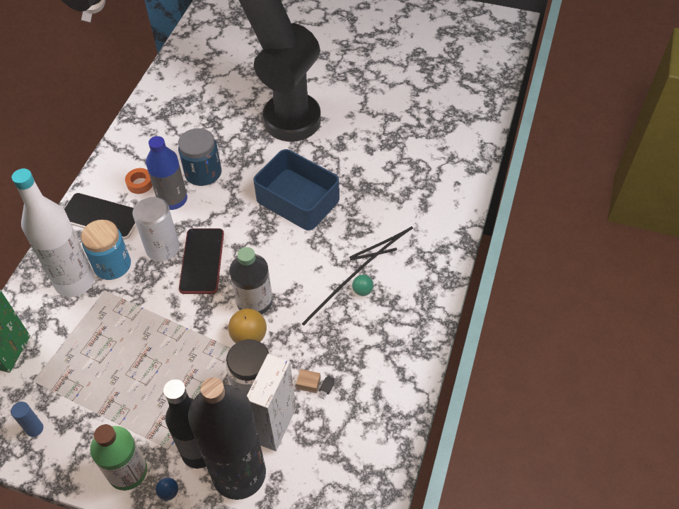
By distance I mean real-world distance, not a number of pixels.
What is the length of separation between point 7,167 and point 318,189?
1.72 metres

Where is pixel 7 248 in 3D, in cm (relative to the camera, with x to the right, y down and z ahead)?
(-111.3, -2.0, 270.2)

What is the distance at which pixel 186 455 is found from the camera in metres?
1.27

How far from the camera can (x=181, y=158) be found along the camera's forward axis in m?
1.61

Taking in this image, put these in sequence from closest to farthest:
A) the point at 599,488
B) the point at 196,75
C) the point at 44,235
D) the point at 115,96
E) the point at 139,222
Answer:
the point at 44,235 < the point at 139,222 < the point at 196,75 < the point at 599,488 < the point at 115,96

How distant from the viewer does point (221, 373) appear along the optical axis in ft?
4.63

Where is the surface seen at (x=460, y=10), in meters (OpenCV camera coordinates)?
(0.296, -0.598, 1.979)

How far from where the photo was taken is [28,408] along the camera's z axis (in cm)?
129.4

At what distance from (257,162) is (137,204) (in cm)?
31.2

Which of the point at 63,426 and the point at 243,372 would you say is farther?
the point at 63,426

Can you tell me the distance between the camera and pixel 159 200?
4.866ft

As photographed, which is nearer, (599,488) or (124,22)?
(599,488)

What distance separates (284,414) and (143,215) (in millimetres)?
454

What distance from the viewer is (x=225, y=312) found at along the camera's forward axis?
148.4 cm

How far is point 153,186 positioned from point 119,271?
0.19 m

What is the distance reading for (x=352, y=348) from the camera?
4.717 feet

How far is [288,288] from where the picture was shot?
59.58 inches
